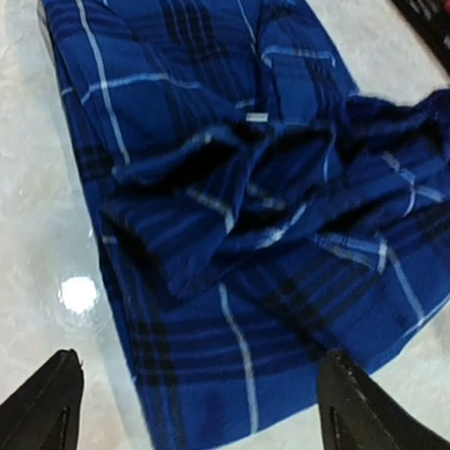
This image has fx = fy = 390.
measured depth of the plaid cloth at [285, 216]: 17.7cm
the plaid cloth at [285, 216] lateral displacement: right by 3.9cm
